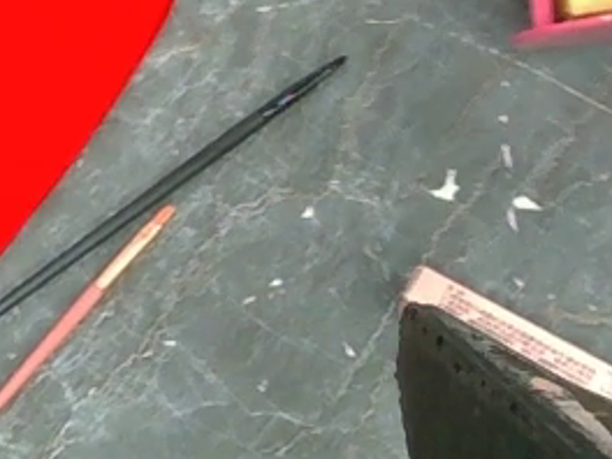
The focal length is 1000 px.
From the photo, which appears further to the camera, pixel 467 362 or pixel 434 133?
pixel 434 133

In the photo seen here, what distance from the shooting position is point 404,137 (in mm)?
353

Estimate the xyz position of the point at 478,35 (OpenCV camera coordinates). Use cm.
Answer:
(5.8, -6.7, 36.3)

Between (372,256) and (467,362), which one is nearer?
(467,362)

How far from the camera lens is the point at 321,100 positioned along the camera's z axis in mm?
357

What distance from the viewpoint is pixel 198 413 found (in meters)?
0.329

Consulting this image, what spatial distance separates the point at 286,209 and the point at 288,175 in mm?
12

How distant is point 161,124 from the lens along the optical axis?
1.164 ft

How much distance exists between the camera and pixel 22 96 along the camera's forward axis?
1.155 feet

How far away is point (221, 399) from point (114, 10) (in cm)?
14.7

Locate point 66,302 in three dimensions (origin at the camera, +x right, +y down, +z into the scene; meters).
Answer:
(-0.083, 0.025, 0.338)

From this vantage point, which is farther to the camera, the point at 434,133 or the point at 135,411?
the point at 434,133

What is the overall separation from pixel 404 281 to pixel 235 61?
98 millimetres

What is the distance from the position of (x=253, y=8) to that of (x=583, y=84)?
11.5 centimetres

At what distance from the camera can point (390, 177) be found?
350mm

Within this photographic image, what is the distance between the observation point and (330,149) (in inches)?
13.86

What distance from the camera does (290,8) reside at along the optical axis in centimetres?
36.6
